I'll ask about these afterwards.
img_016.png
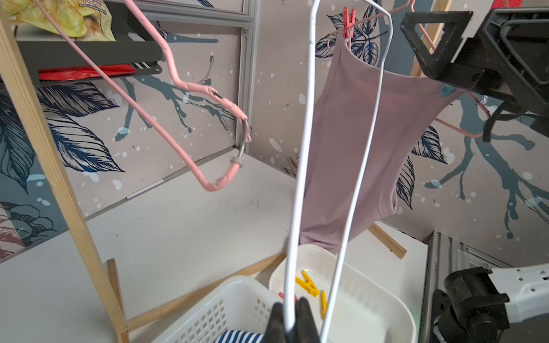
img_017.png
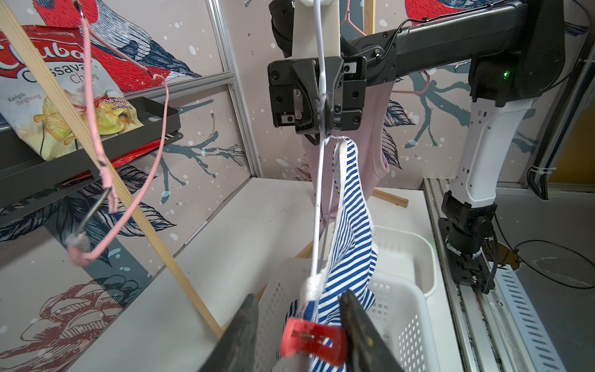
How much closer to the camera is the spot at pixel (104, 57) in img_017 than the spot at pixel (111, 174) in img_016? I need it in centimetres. 16.4 cm
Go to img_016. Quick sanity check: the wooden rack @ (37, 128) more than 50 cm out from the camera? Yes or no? no
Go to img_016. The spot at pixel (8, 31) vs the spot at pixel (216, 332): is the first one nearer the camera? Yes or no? yes
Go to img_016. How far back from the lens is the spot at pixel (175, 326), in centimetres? 32.2 cm
